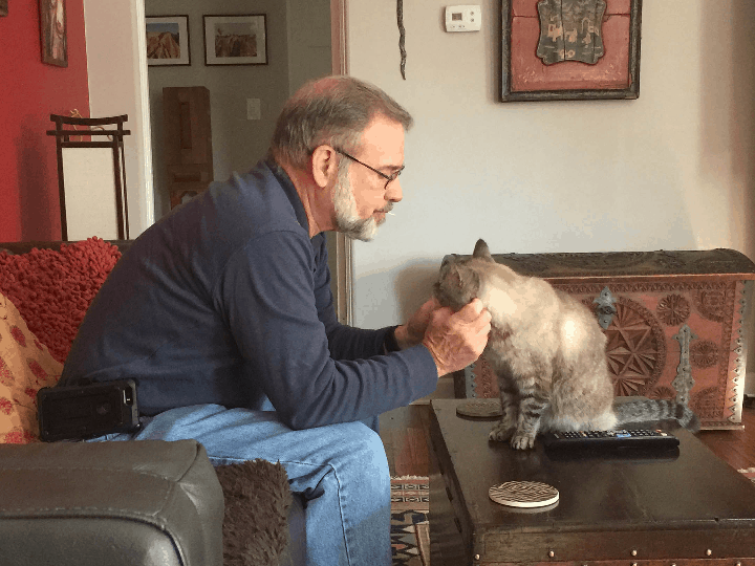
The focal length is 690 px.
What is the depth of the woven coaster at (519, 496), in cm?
109.7
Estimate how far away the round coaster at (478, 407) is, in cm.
160.0
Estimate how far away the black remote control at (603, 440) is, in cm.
133.2
